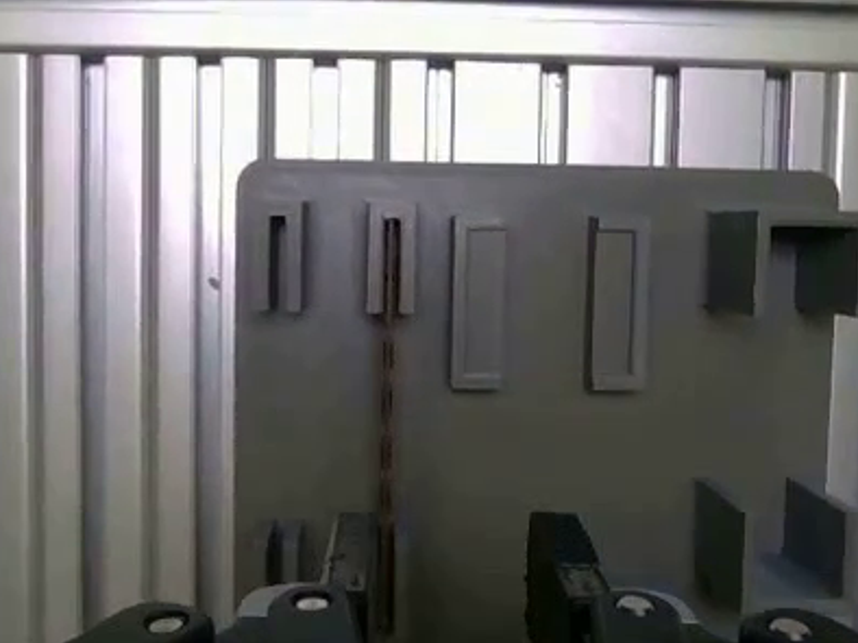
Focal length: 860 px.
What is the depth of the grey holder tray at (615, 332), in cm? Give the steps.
Real size ≈ 20.5 cm
Edge pixels: (235, 461), (823, 472)
Size in pixels = sqrt((823 - 235)^2 + (472 - 461)^2) = 588 px
Distance = focal length * real size / size in pixels = 860 * 20.5 / 588 = 30.0 cm
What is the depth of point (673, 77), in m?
0.300
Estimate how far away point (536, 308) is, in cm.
29.2
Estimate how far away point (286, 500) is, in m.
0.293
